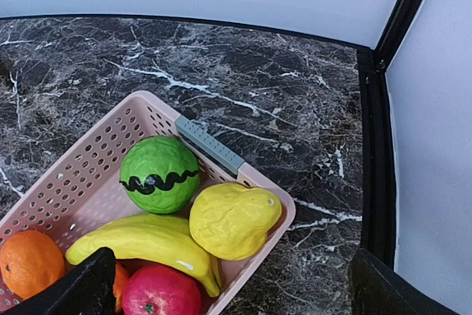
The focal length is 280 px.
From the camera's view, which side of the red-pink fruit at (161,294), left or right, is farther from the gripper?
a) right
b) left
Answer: b
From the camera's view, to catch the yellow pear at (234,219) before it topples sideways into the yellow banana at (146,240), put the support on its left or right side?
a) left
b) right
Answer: a
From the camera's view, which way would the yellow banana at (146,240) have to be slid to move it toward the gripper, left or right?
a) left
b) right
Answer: b
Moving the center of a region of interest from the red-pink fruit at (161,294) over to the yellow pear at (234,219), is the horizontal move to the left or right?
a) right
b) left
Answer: a
